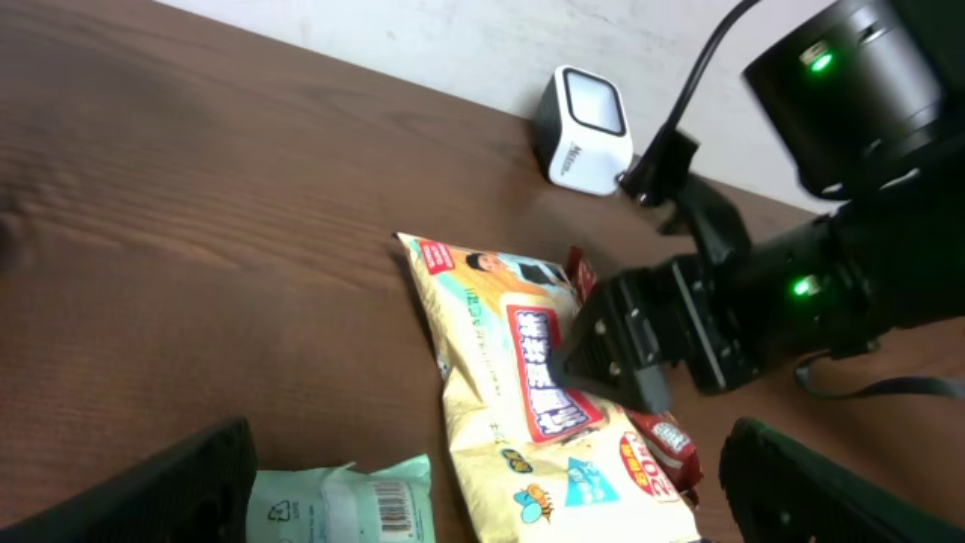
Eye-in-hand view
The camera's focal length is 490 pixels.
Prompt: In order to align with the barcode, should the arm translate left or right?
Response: Left, as far as I can tell.

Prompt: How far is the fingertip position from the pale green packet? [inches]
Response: Distance is 5.0 in.

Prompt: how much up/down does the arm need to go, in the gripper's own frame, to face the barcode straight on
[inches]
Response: It's 4.0 in down.

